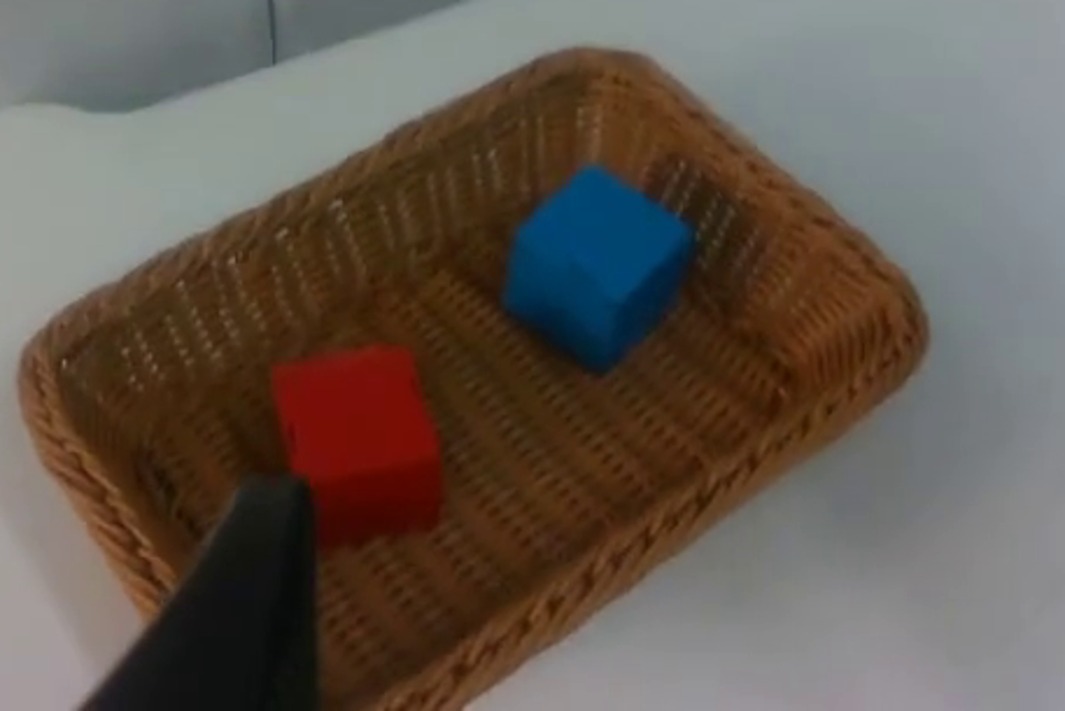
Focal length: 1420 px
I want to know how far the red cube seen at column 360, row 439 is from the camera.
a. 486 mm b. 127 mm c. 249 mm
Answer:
a
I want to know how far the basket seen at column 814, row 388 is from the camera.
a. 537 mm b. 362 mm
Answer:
a
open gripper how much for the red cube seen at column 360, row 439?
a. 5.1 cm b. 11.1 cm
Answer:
a
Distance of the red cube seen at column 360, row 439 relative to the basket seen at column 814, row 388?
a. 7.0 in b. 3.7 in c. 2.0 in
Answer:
a
